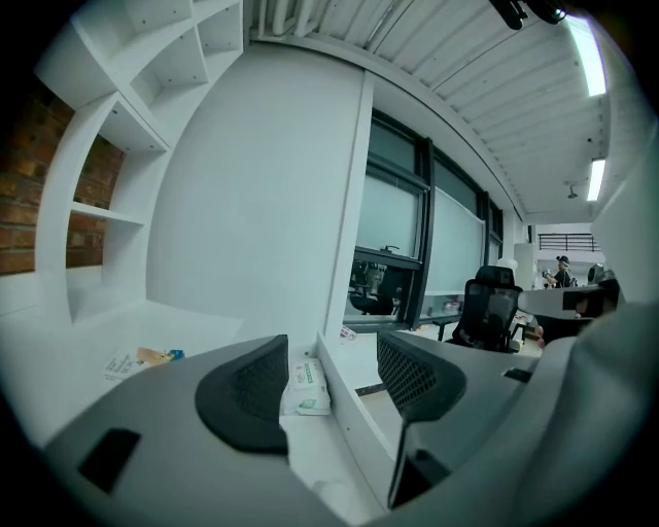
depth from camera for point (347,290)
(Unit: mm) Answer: 827 mm
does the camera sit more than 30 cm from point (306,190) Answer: Yes
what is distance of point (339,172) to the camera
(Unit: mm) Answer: 777 mm
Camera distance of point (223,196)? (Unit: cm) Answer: 60.4 cm
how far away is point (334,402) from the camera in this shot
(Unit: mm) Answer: 274 mm
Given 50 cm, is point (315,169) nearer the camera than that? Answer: No
